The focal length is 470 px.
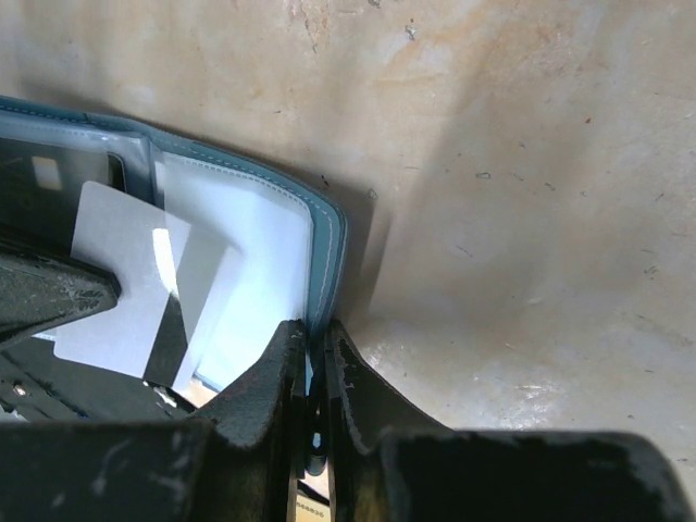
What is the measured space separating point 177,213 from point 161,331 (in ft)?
0.168

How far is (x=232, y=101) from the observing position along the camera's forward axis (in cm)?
13.2

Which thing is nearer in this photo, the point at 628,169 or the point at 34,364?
the point at 628,169

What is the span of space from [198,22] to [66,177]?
70 mm

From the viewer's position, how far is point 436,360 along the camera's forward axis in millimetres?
139

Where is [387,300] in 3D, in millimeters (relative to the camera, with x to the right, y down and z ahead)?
(11, 12, 137)

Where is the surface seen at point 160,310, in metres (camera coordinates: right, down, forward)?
(-0.069, 0.018, 0.170)

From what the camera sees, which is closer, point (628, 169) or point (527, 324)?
point (628, 169)

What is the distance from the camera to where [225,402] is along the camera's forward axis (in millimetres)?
81

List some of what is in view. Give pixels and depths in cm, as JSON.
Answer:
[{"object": "white card", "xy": [123, 283], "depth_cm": 16.5}, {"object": "holder", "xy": [330, 245], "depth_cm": 12.8}]

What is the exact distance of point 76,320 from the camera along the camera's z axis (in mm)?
158

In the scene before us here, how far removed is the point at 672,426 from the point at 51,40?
0.214m

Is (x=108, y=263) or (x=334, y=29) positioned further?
(x=108, y=263)

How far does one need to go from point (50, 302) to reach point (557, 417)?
0.522 feet

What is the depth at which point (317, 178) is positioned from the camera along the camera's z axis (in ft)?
0.427

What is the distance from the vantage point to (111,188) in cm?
14.8

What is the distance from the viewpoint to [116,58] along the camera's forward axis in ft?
0.469

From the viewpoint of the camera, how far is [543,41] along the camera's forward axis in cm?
9.4
